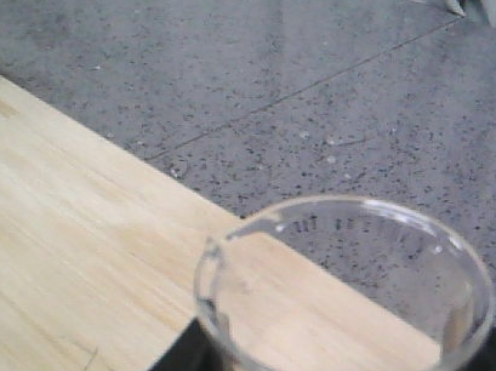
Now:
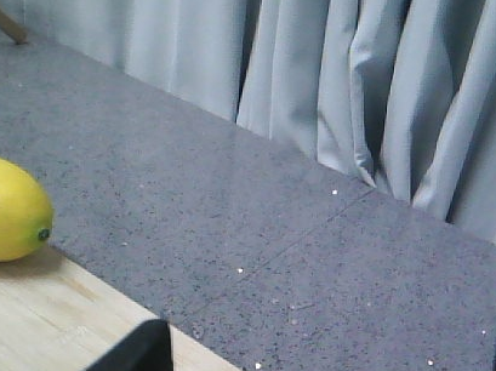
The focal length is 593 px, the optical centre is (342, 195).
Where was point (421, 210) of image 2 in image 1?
out of view
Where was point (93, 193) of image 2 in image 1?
[70, 17]
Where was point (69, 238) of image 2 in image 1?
[20, 61]
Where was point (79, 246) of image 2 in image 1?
[31, 70]
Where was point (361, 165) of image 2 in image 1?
out of view
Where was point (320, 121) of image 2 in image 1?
out of view
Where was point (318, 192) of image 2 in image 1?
[382, 19]
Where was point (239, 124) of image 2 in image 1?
out of view
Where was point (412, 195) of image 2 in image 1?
out of view
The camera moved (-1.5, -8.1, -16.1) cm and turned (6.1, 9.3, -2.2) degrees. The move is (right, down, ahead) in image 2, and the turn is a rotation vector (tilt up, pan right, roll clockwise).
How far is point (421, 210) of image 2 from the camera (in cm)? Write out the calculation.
Match in image 1: out of view, so can't triangulate
Depth by eye ≈ 63.8 cm
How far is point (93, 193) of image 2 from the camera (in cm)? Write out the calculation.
Match in image 1: (70, 17)
Lens distortion: small
With the camera's turn undone = (70, 17) rotated by (-6.1, -9.3, 2.2) degrees = (-40, 58)
Shift in y = 58 - 193 = -135 px
Pixels from centre = 58 - 195 = -137 px
Depth = (focal length * move down - pixels from centre * move ahead) / shift = (593 * (-8.1) - (-137) * (-16.1)) / (-135) = (-4803.3 - 2205.7) / (-135) = -7009 / (-135) = 51.9 cm
